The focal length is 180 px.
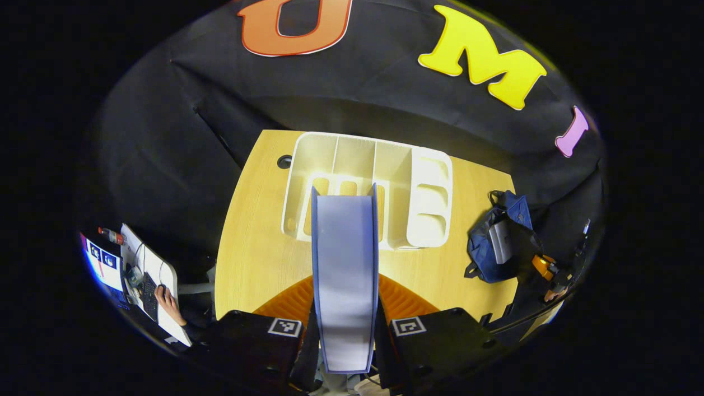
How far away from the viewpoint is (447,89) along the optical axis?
32.1 centimetres

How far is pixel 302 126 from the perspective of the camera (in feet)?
1.722

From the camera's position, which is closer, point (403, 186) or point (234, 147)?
point (403, 186)

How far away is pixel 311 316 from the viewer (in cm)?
7.9

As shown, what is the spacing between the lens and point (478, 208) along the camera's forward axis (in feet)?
1.798

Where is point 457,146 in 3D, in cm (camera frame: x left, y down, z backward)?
(-37.3, -20.8, -52.2)

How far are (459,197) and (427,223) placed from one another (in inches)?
12.36

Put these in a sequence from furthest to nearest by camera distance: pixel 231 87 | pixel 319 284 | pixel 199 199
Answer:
pixel 199 199 → pixel 231 87 → pixel 319 284

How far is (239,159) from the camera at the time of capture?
0.712 m

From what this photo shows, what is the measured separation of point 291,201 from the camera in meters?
0.336

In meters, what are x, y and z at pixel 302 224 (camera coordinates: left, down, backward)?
(0.124, 0.075, -0.424)

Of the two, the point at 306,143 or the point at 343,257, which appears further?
the point at 306,143

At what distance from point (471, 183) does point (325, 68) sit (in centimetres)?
66.6

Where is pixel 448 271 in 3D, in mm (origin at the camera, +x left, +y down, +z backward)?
(-302, 258, -443)

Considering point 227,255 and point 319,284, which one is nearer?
point 319,284

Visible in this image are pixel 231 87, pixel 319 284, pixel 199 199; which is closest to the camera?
pixel 319 284

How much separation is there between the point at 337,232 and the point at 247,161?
1.664ft

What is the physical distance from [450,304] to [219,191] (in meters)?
1.051

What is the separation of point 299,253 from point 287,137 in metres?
0.414

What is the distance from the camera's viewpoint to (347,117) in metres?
0.475

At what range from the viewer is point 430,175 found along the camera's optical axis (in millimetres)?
349

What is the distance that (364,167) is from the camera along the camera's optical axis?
44.2 centimetres

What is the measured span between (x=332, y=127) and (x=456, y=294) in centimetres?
73.5
